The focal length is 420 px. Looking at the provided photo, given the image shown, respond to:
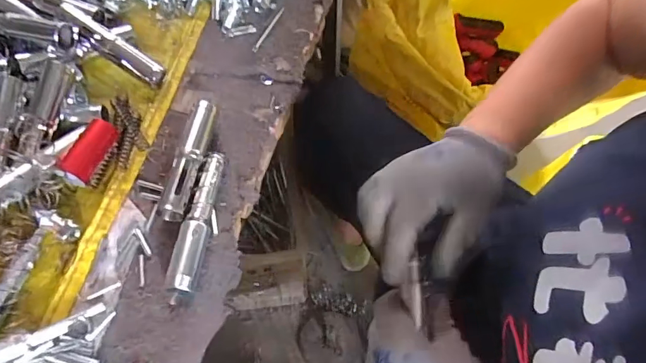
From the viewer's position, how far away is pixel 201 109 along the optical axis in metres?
0.431

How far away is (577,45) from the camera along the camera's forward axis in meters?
0.364

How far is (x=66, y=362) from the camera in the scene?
0.329 meters

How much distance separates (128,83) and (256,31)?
16.4cm

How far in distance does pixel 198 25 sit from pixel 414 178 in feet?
1.192

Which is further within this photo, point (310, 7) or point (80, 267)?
point (310, 7)

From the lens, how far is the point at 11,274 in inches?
13.63

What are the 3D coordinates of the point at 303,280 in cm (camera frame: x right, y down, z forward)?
(-4.4, 22.0, 94.2)

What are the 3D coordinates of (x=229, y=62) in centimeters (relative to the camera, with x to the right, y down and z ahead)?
(-11.1, -14.0, 49.9)

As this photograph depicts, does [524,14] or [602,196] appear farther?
[524,14]

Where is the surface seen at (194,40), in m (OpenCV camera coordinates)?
(-0.158, -0.174, 0.521)

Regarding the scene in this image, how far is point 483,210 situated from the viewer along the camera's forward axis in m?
0.320

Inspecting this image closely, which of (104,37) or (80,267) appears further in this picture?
(104,37)

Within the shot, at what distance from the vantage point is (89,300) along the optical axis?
0.357 meters

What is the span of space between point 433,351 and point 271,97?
0.998 feet

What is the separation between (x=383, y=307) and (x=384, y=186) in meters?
0.094

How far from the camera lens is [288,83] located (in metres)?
0.485

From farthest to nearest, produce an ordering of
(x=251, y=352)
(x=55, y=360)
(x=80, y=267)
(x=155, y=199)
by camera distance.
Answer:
(x=251, y=352), (x=155, y=199), (x=80, y=267), (x=55, y=360)

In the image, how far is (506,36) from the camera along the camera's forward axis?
92.8 cm

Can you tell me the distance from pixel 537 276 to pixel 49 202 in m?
0.402

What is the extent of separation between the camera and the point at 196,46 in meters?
0.514

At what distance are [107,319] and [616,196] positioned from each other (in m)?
0.378

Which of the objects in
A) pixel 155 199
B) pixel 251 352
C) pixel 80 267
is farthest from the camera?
pixel 251 352
